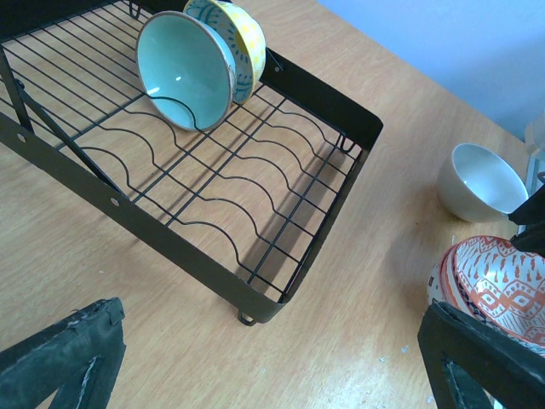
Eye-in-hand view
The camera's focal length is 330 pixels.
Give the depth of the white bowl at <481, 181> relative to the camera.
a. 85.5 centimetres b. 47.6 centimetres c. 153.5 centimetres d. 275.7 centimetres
b
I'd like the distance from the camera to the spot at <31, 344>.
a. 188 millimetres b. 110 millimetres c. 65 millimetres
c
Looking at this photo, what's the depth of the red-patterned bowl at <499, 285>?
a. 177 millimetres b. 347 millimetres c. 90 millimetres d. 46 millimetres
b
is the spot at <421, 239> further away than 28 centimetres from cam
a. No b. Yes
b
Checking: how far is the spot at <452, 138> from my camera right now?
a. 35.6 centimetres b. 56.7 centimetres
b
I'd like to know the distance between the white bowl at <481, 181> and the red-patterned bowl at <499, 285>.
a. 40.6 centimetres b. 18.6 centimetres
b
